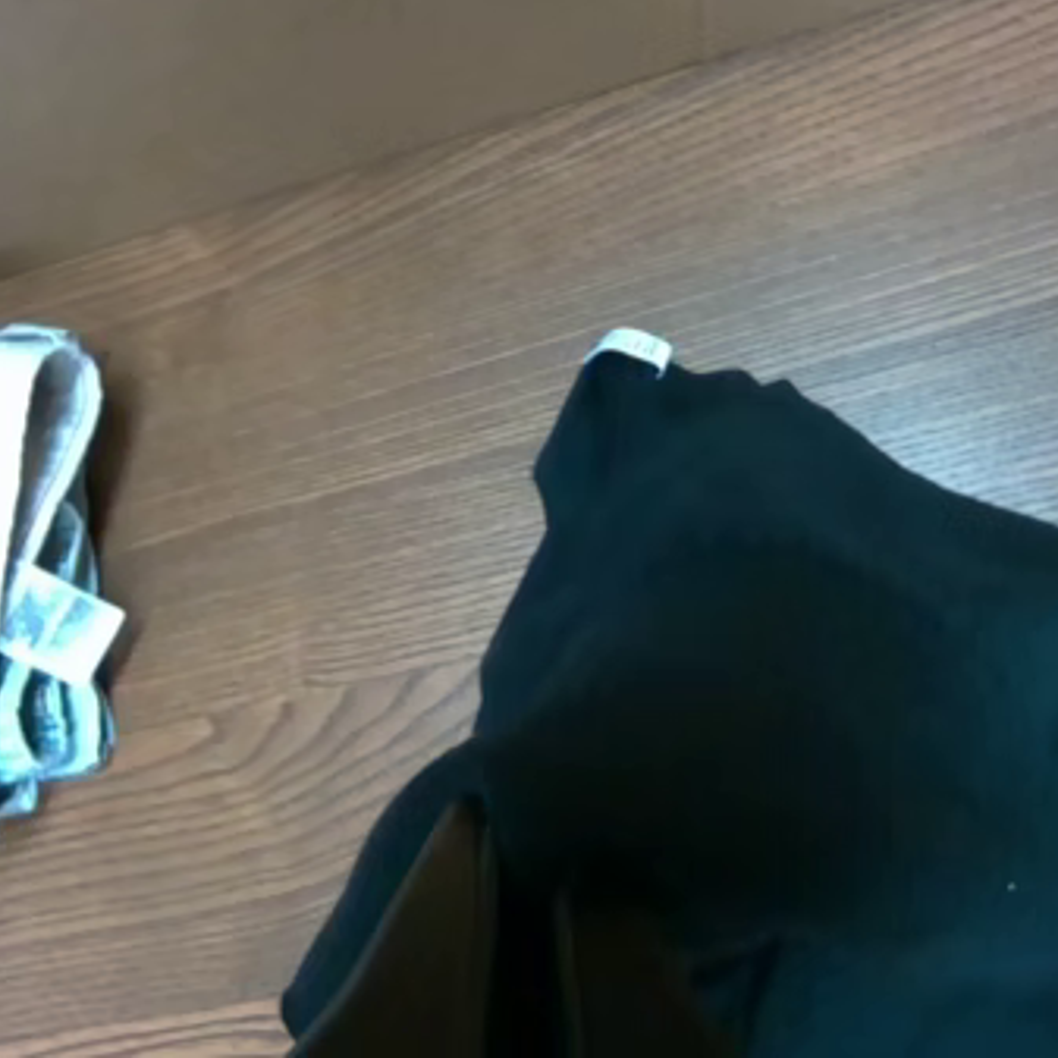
Query: From this photo, how wide is the little white tag at pixel x=64, y=623? Reply in plain English.
Result: Maybe 4.2 centimeters.
Query: What distance separates the little white tag at pixel x=64, y=623 from the camera? Reply in plain English.
Result: 43.5 centimeters or so.
